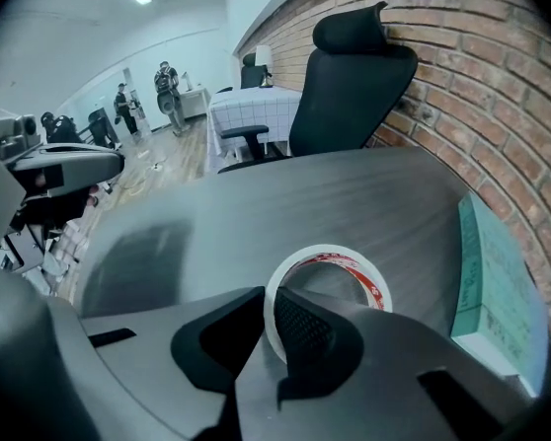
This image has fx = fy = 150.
Q: depth from camera for the spot at pixel (211, 121)
Reply in plain English.
A: Maybe 651 mm.
Q: depth from camera for the spot at pixel (226, 219)
Reply in plain English.
A: Maybe 167 mm.
Q: depth from camera for the spot at pixel (316, 171)
Reply in plain English.
A: Maybe 217 mm.
Q: depth from camera for the spot at pixel (215, 313)
Reply in plain English.
A: Maybe 68 mm.
